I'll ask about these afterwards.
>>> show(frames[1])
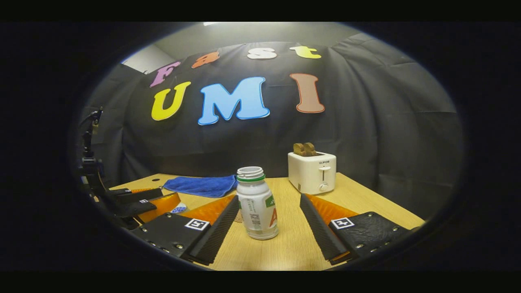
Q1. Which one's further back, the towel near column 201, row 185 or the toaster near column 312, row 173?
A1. I'd go with the towel.

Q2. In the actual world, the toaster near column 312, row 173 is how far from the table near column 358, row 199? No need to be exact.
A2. It comes to 18 centimeters.

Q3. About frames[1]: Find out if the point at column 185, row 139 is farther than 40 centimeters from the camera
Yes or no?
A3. yes

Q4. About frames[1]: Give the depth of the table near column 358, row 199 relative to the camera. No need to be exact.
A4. 30 centimeters, roughly.

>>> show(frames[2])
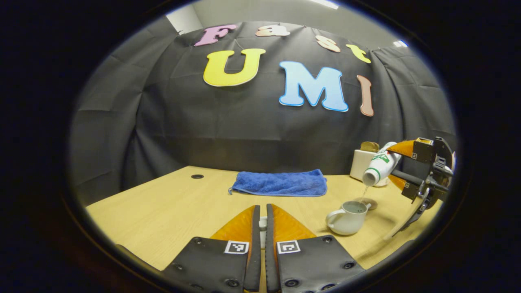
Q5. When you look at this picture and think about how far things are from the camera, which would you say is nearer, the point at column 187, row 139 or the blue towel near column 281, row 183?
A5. The blue towel near column 281, row 183, I think.

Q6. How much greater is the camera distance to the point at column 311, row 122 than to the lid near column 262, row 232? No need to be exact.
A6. The point at column 311, row 122 is farther by 51 centimeters.

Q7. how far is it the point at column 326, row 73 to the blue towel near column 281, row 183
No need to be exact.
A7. Estimated: 72 centimeters.

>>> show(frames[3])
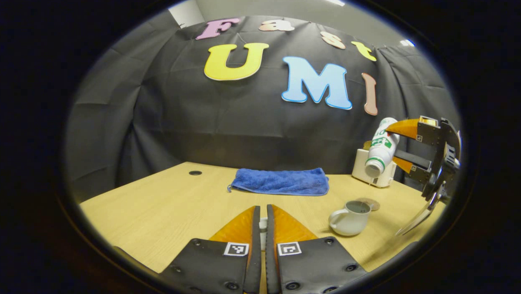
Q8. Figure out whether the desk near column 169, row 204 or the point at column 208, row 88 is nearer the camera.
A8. It's the desk near column 169, row 204.

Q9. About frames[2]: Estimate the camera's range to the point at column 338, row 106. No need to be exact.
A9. I'd say 57 centimeters.

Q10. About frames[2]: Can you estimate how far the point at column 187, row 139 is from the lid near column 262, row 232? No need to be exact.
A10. Just about 65 centimeters.

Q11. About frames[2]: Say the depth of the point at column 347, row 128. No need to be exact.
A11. Estimated at 59 centimeters.

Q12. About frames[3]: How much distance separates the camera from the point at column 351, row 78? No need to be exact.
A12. Somewhere near 54 centimeters.

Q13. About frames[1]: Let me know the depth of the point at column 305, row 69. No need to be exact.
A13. I'd estimate 51 centimeters.

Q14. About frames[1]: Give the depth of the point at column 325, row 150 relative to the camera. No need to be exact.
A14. The point at column 325, row 150 sits about 58 centimeters away.

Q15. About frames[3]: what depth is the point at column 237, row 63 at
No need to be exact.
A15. I'd say 54 centimeters.

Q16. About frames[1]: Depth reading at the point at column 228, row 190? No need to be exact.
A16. It's about 50 centimeters away.

